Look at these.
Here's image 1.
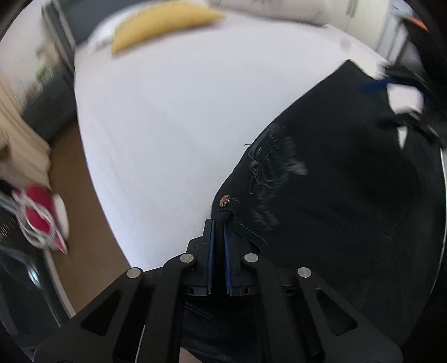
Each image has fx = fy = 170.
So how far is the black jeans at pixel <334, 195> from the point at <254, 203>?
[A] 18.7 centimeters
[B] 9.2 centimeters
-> B
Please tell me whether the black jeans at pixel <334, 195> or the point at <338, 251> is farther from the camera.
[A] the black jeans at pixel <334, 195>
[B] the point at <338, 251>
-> A
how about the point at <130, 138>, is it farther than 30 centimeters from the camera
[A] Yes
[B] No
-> B
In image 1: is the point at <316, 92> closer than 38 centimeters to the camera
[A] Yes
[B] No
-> A
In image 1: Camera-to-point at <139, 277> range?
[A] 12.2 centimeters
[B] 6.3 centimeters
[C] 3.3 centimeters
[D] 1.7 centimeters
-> B
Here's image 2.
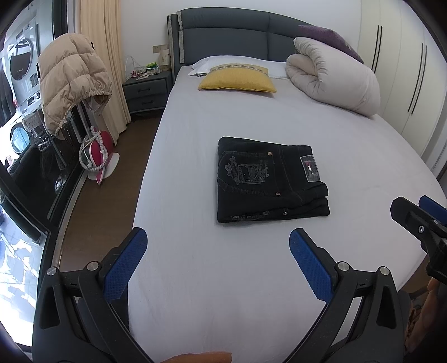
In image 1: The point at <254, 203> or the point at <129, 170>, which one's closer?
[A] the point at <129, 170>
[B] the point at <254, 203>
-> B
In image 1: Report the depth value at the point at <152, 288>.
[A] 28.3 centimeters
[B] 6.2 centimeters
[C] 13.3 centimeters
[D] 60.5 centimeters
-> B
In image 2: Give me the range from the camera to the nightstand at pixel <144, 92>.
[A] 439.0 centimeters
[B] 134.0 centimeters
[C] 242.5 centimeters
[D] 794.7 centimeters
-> B
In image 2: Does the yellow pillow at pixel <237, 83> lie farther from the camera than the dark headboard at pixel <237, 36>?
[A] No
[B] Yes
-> A
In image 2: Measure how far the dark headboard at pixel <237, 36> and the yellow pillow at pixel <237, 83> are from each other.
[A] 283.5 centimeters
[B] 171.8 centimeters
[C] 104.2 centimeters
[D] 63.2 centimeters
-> C
